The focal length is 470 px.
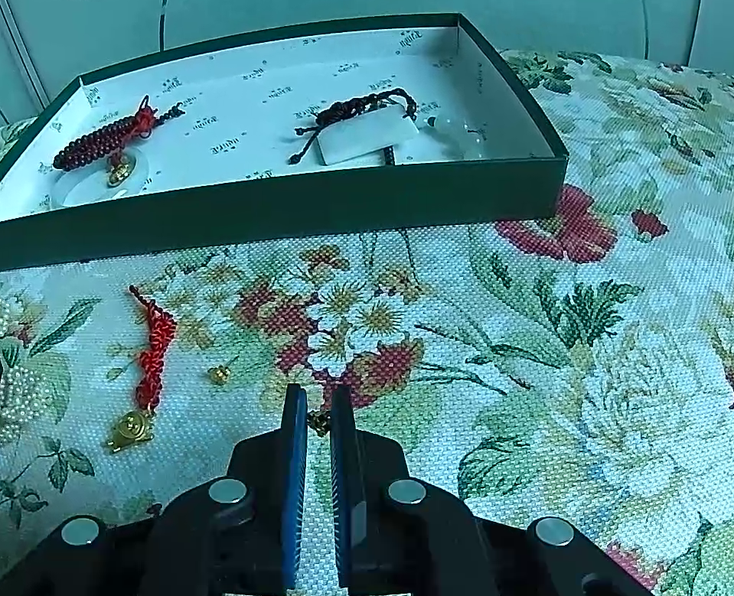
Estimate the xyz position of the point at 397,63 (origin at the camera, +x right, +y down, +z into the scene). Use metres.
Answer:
(0.027, -0.181, 0.333)

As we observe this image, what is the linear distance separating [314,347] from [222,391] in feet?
0.127

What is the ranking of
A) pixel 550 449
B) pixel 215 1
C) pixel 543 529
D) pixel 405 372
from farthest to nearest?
1. pixel 215 1
2. pixel 405 372
3. pixel 550 449
4. pixel 543 529

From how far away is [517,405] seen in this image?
0.157 m

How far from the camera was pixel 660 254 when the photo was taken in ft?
0.647

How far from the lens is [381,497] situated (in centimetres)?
7.4

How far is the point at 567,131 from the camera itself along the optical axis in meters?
0.267

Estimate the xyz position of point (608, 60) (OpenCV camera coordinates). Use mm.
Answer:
(223, -209, 346)

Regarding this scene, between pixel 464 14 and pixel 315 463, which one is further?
pixel 464 14

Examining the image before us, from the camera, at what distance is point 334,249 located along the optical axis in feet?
0.696

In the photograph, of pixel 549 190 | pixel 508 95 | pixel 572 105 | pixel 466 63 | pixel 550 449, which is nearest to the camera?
pixel 550 449

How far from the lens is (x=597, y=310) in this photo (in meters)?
0.180

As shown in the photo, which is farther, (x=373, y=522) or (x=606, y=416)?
(x=606, y=416)

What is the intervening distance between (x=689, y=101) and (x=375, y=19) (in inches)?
10.66

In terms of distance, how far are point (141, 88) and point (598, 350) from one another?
0.387 m

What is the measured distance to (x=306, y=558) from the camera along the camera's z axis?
127 millimetres

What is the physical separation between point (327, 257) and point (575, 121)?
0.197 metres

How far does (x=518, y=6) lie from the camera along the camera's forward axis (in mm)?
364

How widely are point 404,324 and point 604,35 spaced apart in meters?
0.409

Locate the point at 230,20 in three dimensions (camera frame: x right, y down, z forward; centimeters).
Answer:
(-12.0, -25.7, 36.7)

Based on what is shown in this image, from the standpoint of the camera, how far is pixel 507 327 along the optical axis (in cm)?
17.8

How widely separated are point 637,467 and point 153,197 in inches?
8.70

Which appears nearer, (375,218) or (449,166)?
(449,166)
